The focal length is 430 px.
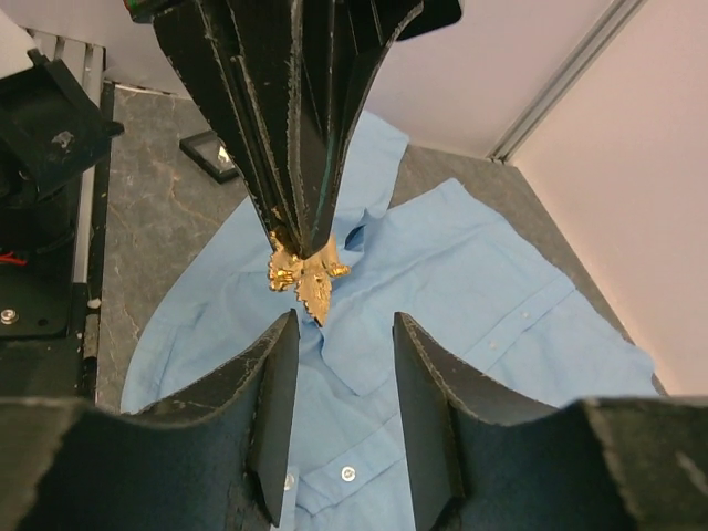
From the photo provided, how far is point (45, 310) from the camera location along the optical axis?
0.32m

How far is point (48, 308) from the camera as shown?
0.32 meters

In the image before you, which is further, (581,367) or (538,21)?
(538,21)

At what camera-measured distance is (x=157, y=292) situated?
0.38 meters

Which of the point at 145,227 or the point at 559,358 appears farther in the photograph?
the point at 559,358

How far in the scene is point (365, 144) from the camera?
25.65 inches

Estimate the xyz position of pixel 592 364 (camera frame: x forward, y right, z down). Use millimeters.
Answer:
(549, 308, 126)

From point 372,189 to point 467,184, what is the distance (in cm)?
21.9

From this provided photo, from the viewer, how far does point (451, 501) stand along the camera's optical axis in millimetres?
66

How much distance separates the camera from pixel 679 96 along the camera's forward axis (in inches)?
24.18

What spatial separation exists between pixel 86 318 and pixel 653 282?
728mm

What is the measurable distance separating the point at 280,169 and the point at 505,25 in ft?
2.23

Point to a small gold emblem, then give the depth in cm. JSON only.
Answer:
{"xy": [304, 274], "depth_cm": 14.1}

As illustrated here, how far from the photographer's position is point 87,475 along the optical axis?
35 millimetres

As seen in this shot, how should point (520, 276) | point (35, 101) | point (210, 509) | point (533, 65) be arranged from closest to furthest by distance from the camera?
point (210, 509) → point (35, 101) → point (520, 276) → point (533, 65)

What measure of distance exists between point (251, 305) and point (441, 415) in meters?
0.32

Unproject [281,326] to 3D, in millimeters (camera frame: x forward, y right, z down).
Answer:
(131, -21, 18)

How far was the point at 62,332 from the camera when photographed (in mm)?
319
